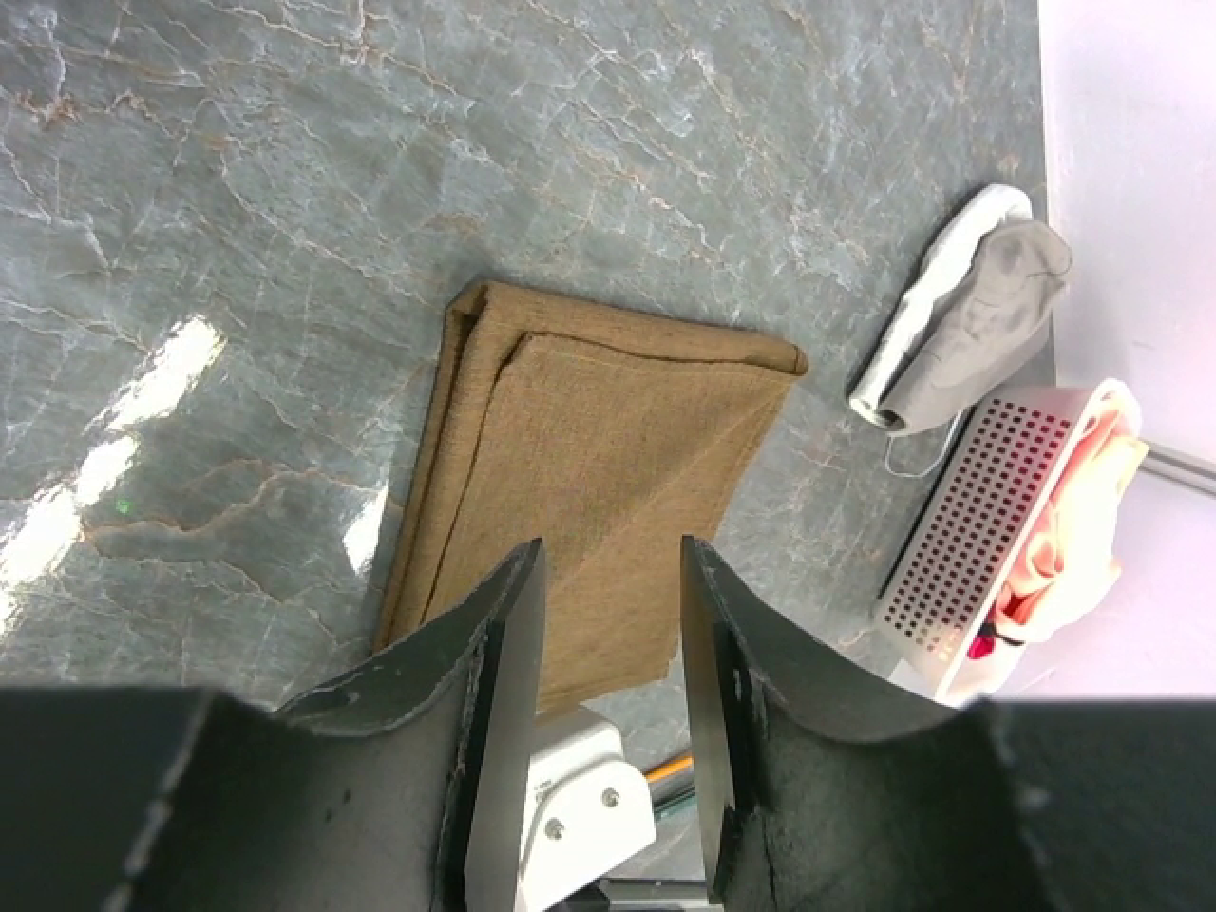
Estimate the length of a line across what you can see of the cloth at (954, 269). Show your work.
Physical size: about 20.9 cm
Edge pixels: (859, 413), (1010, 187)
Size in pixels = sqrt((1010 - 859)^2 + (413 - 187)^2) = 272 px
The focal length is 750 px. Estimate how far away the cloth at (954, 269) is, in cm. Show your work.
Distance = focal length * physical size / size in pixels = 750 * 20.9 / 272 = 57.6 cm
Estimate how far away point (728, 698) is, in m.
0.084
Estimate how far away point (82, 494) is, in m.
0.240
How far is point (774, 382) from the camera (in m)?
0.446
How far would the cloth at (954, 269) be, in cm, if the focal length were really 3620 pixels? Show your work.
Distance = focal length * physical size / size in pixels = 3620 * 20.9 / 272 = 278.2 cm
